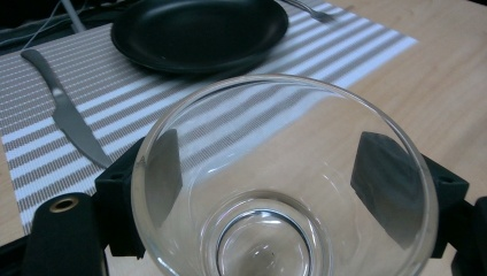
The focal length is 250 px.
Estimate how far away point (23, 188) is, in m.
0.189
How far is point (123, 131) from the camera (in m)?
0.223
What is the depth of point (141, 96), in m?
0.253
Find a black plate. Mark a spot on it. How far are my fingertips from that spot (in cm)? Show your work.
Where the fingertips would meet: pixel (264, 154), depth ≈ 11.4 cm
Black plate: pixel (201, 28), depth ≈ 32.9 cm
Ahead = object depth − fingertip depth = 32.9 − 11.4 = 21.5 cm
Right of the fingertips ≈ -6.5 cm
Down from the fingertips ≈ -15.3 cm
Distance = √(ahead² + right² + down²) = √(21.5² + (-6.5)² + (-15.3)²) = 27.2 cm
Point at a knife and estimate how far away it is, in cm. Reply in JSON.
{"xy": [70, 115], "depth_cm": 23.3}
